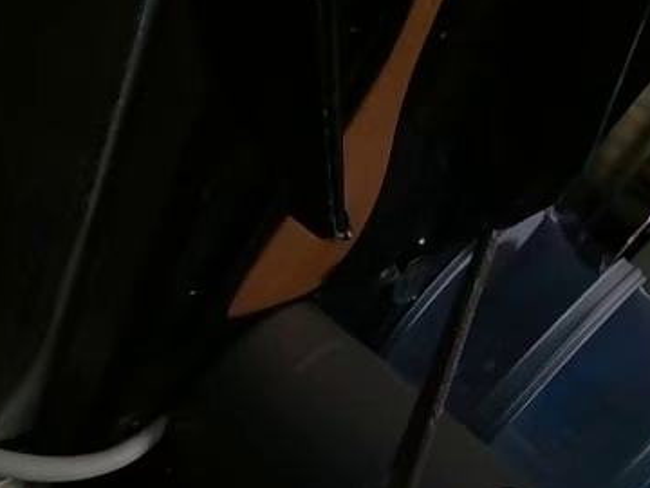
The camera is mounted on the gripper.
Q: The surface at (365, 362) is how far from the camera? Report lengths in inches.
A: 14.1 inches
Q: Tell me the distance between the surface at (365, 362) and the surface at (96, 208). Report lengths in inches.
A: 6.3 inches
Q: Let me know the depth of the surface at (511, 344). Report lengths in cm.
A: 49.4 centimetres
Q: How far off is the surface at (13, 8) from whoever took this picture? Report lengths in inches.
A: 9.9 inches
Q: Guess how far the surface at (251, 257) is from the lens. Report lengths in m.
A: 0.294 metres
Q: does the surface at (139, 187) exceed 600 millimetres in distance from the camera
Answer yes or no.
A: No
